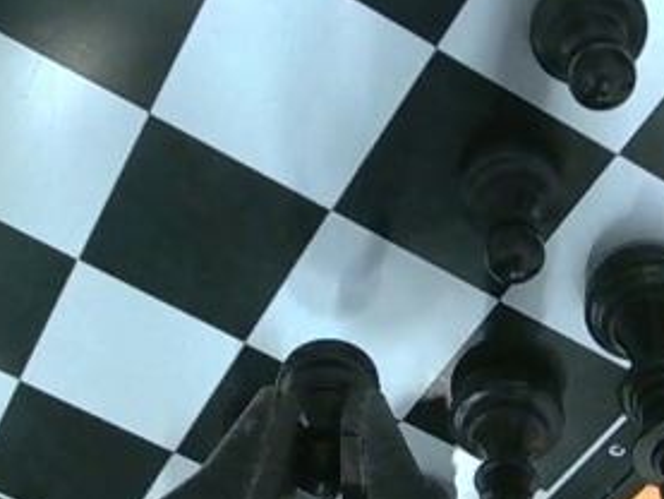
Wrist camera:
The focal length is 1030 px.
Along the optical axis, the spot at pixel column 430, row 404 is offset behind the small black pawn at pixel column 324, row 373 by 3.0 cm.
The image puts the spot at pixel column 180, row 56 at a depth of 15.3 cm.
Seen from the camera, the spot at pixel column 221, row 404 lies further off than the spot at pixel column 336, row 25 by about 4.1 cm.
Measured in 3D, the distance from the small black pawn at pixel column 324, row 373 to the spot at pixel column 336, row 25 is 5.0 cm.
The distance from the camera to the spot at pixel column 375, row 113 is 15.4 cm.
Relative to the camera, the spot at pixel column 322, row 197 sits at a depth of 16.2 cm.
